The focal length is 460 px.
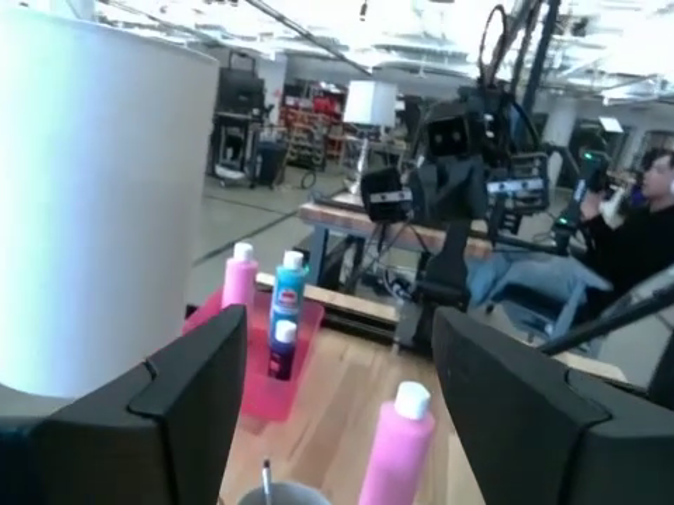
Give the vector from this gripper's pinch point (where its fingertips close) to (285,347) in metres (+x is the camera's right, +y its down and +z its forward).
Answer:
(-0.073, 0.111, 0.514)

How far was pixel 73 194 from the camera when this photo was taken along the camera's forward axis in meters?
0.266

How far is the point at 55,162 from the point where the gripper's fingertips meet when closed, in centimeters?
23.7

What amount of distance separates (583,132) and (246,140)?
11.928 ft

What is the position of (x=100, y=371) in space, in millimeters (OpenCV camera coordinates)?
(-165, 83, 303)

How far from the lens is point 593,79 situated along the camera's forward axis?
4.999 meters

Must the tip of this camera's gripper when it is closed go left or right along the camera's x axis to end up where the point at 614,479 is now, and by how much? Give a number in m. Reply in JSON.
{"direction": "right", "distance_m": 0.031}

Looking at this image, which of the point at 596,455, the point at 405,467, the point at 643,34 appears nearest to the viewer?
the point at 596,455

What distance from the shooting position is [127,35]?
0.810ft

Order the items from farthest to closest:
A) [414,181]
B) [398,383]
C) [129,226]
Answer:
[398,383] > [414,181] > [129,226]

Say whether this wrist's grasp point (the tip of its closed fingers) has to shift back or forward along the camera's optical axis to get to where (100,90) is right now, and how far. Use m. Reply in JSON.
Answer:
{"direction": "forward", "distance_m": 0.143}

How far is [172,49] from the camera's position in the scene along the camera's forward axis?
0.870 feet

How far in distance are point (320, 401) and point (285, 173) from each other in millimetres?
5221

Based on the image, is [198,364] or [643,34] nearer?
[198,364]

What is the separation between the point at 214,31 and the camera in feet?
17.307

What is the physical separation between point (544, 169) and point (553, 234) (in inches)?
65.81

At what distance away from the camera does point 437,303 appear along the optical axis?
31.89 inches

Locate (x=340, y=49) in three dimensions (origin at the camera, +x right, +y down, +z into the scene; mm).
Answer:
(31, -2341, 5270)

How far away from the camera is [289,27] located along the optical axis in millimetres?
5132

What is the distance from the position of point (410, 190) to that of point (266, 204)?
15.217 feet

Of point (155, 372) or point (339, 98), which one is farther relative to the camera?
point (339, 98)

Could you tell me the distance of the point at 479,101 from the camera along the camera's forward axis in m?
0.511

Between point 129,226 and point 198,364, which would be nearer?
point 198,364

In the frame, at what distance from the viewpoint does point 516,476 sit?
0.247 ft

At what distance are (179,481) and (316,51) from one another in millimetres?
5823

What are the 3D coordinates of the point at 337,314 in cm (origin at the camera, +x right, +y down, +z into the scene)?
(0.0, 12.3, 89.6)

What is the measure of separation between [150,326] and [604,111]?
5767 millimetres
